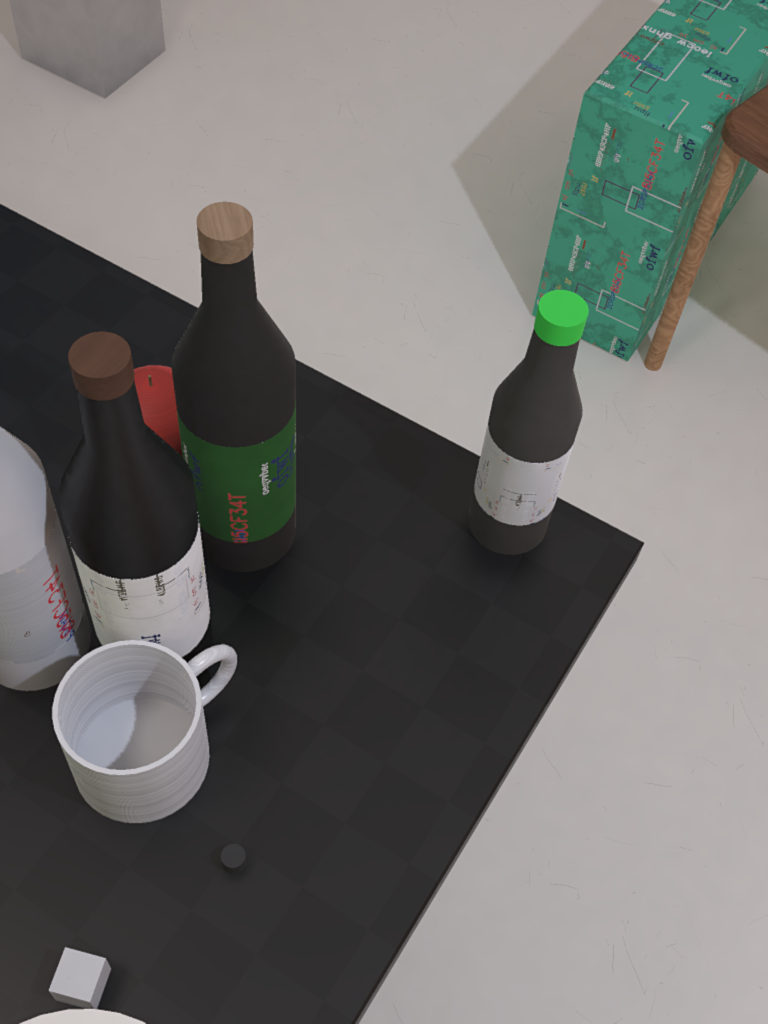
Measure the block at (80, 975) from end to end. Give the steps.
True size ≈ 2.9 cm
Endpoints: (71, 1004), (88, 954)
Size in the image = √((88 - 71)² + (1004 - 954)²) = 53 px
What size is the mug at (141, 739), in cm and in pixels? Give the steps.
True size ≈ 11.5 cm
Endpoints: (137, 822), (147, 641)
Size in the image = √((147 - 137)² + (822 - 641)²) = 181 px
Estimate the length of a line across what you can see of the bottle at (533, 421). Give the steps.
True size ≈ 5.7 cm
Endpoints: (491, 409), (575, 434)
Size in the image = √((575 - 491)² + (434 - 409)²) = 88 px
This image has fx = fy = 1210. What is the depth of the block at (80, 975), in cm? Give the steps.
Depth = focal length · true size / size in the image = 1210 · 2.9 / 53 = 66.2 cm
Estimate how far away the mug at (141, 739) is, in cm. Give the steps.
Depth = focal length · true size / size in the image = 1210 · 11.5 / 181 = 76.9 cm
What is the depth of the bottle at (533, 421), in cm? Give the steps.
Depth = focal length · true size / size in the image = 1210 · 5.7 / 88 = 78.4 cm
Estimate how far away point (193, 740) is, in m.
0.723
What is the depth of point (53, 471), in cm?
91.3
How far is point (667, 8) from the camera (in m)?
1.708
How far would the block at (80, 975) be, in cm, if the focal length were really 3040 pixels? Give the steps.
Depth = focal length · true size / size in the image = 3040 · 2.9 / 53 = 166.3 cm
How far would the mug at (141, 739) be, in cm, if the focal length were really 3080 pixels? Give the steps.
Depth = focal length · true size / size in the image = 3080 · 11.5 / 181 = 195.7 cm
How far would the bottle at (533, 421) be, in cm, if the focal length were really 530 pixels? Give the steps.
Depth = focal length · true size / size in the image = 530 · 5.7 / 88 = 34.3 cm
